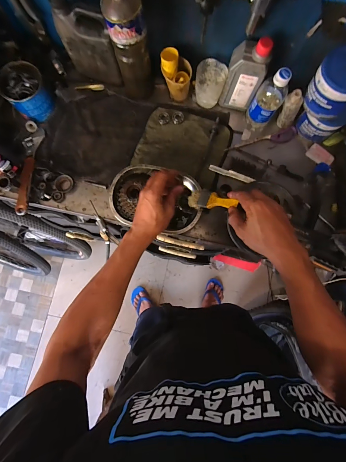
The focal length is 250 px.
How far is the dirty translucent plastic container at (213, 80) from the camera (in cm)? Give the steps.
Endpoints: (216, 59), (202, 107)
True size ≈ 12.5 cm
Size in the image = √((216 - 202)² + (107 - 59)²) = 50 px
Distance = focal length × true size / size in the image = 250 × 12.5 / 50 = 62.5 cm
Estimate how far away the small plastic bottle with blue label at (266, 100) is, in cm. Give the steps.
Endpoints: (288, 67), (252, 125)
True size ≈ 16.0 cm
Size in the image = √((288 - 252)² + (125 - 67)²) = 68 px
Distance = focal length × true size / size in the image = 250 × 16.0 / 68 = 58.8 cm
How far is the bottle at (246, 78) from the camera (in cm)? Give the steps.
Endpoints: (262, 37), (242, 111)
True size ≈ 17.9 cm
Size in the image = √((262 - 242)² + (111 - 37)²) = 77 px
Distance = focal length × true size / size in the image = 250 × 17.9 / 77 = 58.1 cm
